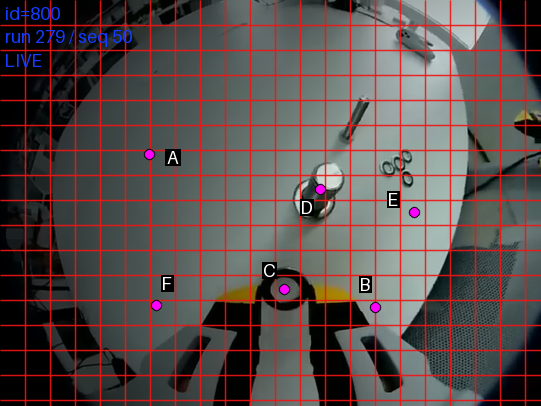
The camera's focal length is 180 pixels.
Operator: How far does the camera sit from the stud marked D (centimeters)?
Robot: 10.0
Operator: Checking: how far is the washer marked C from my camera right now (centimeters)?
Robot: 14.8
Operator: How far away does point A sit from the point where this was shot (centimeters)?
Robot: 17.9
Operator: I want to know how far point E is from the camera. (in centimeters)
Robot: 16.1
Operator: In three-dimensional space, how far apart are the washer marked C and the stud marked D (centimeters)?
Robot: 9.9
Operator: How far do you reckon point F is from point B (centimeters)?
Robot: 23.5
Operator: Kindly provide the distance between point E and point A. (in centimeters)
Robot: 33.1
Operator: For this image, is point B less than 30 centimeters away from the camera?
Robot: Yep.
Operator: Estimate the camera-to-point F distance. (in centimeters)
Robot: 14.1
